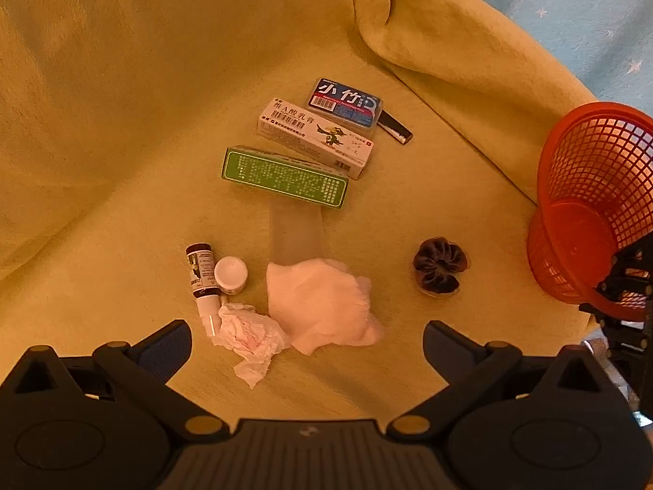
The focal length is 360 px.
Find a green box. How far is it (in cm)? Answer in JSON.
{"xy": [299, 179], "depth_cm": 31.1}
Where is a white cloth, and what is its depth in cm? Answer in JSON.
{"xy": [318, 301], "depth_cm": 28.6}
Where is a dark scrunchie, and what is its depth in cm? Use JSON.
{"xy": [440, 258], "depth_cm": 33.0}
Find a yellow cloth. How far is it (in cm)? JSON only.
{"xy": [102, 69], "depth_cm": 21.1}
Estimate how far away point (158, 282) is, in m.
0.305
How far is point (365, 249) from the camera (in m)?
0.352
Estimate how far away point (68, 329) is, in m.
0.271
